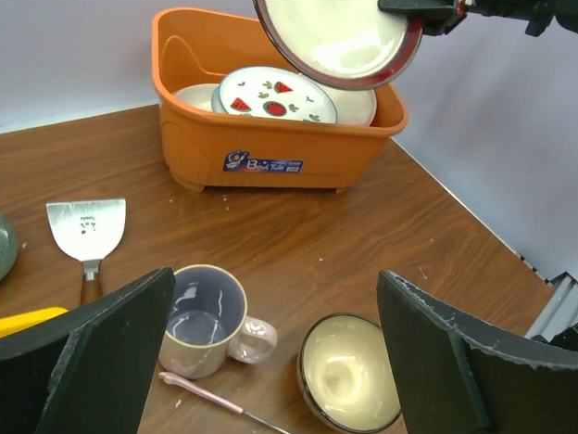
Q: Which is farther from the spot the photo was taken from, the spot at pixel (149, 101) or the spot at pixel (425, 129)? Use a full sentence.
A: Of the spot at pixel (149, 101) and the spot at pixel (425, 129), the one sitting further away is the spot at pixel (425, 129).
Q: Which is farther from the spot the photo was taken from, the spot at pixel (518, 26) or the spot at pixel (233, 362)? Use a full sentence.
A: Of the spot at pixel (518, 26) and the spot at pixel (233, 362), the one sitting further away is the spot at pixel (518, 26).
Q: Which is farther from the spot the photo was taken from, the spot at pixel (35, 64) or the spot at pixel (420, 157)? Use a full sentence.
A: Of the spot at pixel (35, 64) and the spot at pixel (420, 157), the one sitting further away is the spot at pixel (420, 157).
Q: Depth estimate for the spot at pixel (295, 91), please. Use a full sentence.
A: The spot at pixel (295, 91) has a depth from the camera of 658 mm.
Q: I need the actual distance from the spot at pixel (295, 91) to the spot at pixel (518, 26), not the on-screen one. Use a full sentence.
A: The distance from the spot at pixel (295, 91) to the spot at pixel (518, 26) is 403 mm.
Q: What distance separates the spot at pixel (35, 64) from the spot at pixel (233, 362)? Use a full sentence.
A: The vector from the spot at pixel (35, 64) to the spot at pixel (233, 362) has a length of 510 mm.
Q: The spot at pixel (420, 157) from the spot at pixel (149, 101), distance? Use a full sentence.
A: Taking depth into account, the spot at pixel (420, 157) and the spot at pixel (149, 101) are 602 mm apart.
